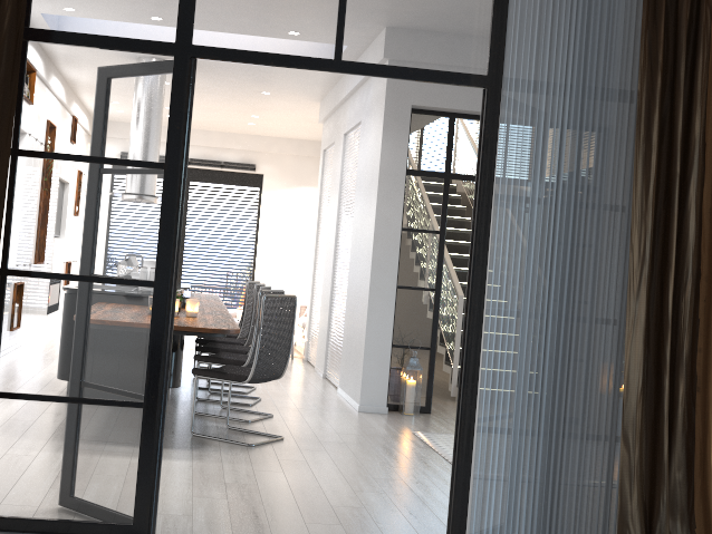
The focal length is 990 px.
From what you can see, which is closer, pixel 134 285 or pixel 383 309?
pixel 134 285

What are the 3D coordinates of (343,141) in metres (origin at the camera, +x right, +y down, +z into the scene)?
(-0.14, -1.39, 10.93)

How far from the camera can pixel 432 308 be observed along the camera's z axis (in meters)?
8.92

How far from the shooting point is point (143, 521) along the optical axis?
422 centimetres

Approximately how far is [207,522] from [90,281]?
1.29 m

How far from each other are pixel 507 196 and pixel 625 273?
23.7 inches

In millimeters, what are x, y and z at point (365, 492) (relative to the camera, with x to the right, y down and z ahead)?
(49, 1256, 5571)

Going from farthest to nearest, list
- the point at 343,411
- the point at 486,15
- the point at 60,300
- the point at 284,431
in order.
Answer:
the point at 343,411
the point at 284,431
the point at 486,15
the point at 60,300

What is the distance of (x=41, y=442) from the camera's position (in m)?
4.16

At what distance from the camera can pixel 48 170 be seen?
414 cm

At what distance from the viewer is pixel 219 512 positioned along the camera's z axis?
4.81 metres

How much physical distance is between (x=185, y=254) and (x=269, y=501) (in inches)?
480

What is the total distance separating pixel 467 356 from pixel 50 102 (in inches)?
83.8

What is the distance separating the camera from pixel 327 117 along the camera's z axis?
12299 millimetres

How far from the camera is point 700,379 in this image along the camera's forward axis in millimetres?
4295

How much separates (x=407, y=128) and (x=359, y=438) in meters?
2.85

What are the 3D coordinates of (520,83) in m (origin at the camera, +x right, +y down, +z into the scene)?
(0.69, -0.77, 4.20)

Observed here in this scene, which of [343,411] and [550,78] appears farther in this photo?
[343,411]

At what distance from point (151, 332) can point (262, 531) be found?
109 cm

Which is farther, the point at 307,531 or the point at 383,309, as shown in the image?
the point at 383,309

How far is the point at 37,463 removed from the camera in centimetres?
415

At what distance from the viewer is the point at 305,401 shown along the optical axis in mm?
8922

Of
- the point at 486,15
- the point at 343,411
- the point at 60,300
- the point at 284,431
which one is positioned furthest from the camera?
the point at 343,411
